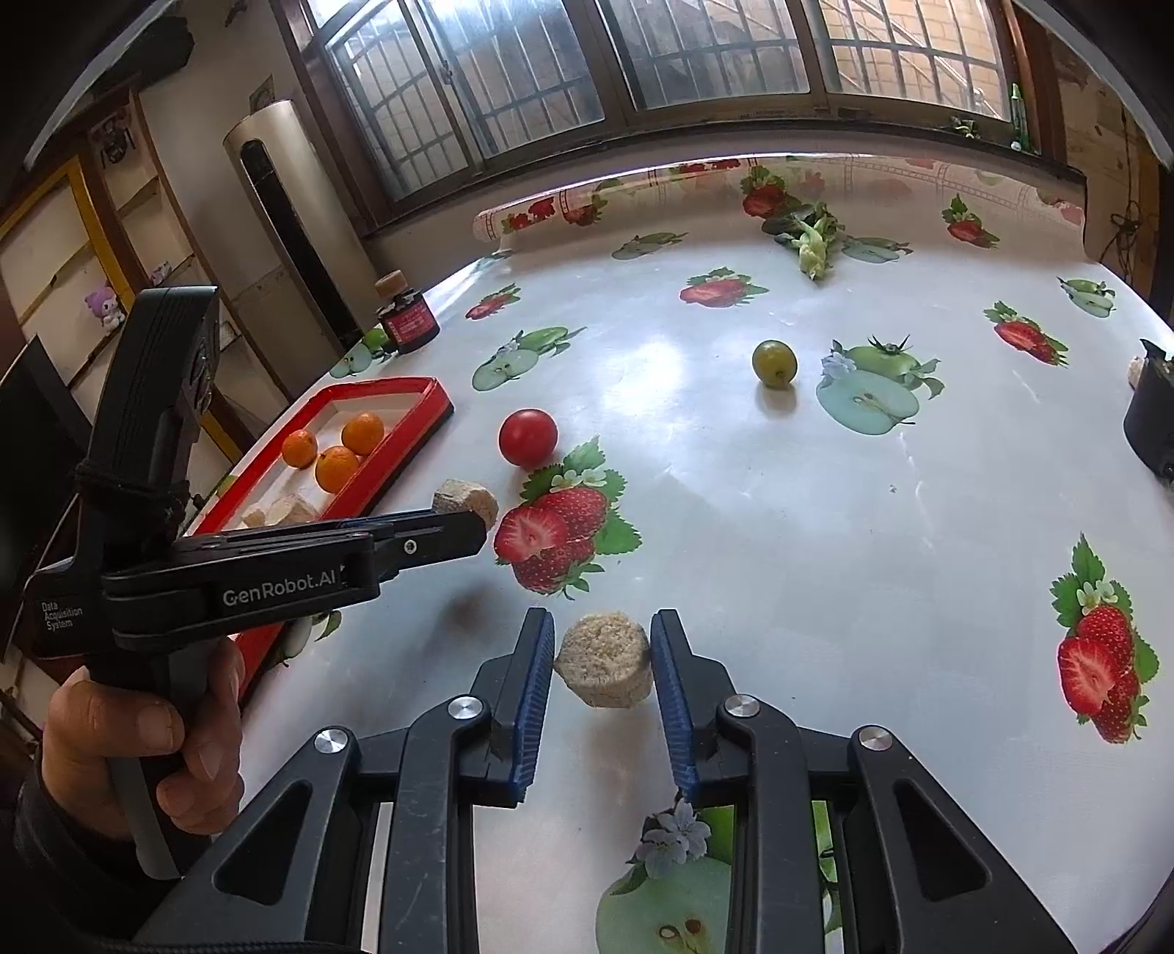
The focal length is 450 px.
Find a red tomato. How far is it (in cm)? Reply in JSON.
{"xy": [527, 439], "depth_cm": 23.4}
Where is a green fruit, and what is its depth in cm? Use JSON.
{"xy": [776, 365], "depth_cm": 22.4}
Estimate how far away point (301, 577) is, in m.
0.095
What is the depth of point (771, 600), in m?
0.160
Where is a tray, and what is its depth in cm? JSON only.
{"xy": [430, 409], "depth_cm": 30.0}
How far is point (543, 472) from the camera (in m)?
0.246
